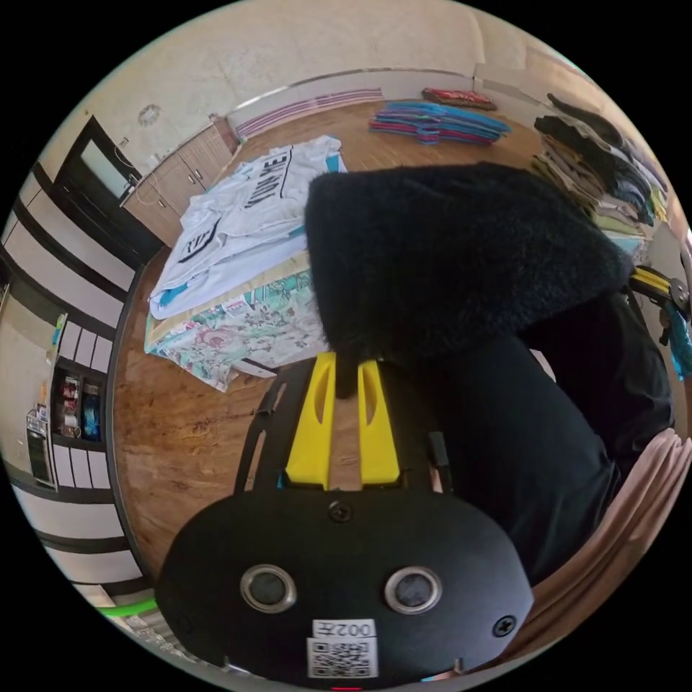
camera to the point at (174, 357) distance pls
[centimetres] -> 41.0 centimetres
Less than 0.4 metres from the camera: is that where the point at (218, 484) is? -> no
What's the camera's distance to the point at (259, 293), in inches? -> 12.6 inches
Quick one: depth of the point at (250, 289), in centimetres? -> 31.6 centimetres
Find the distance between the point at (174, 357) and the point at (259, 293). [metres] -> 0.333 metres
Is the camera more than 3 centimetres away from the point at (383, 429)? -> yes
